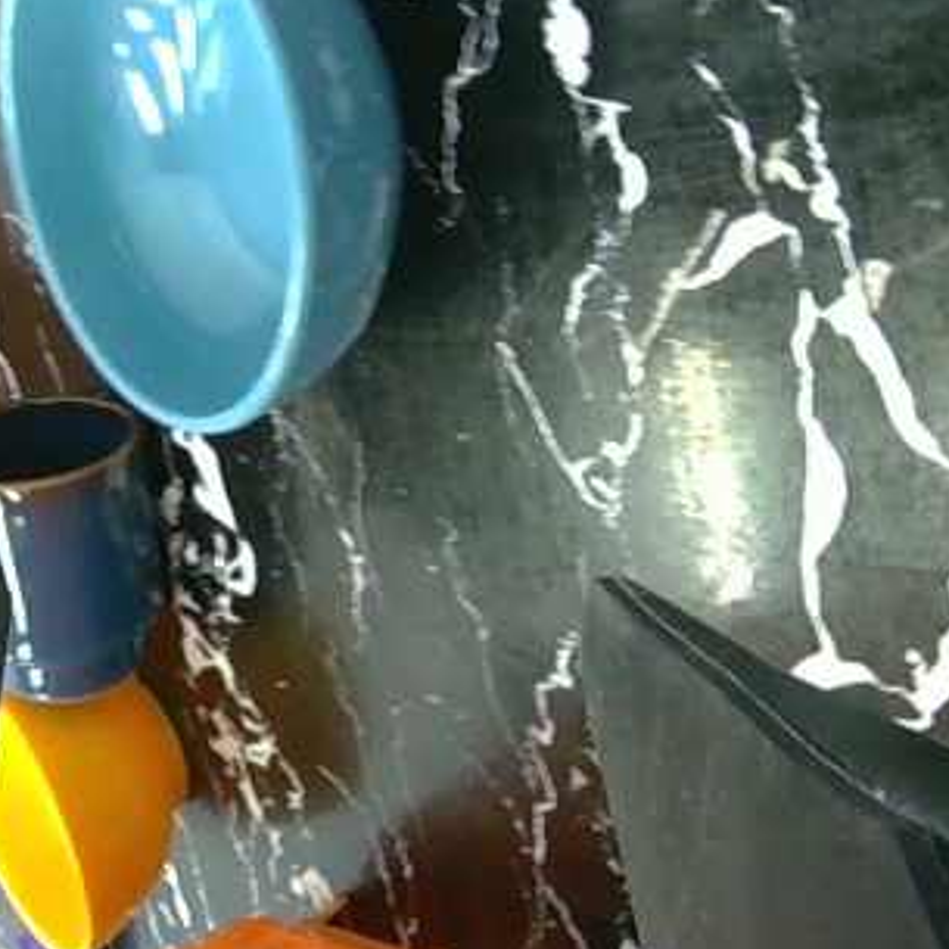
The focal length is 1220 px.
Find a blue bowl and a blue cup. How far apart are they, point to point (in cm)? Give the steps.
Blue bowl: at (197, 104), depth ≈ 27.9 cm
Blue cup: at (66, 586), depth ≈ 35.7 cm
Offset across the image ≈ 12.8 cm
Depth offset = 35.7 - 27.9 = 7.8 cm
Straight-line distance = √(offset across the image² + depth offset²) = √(12.8² + 7.8²) = 15.0 cm
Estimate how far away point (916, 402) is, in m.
0.18
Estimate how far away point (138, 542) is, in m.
0.37
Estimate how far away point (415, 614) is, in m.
0.30
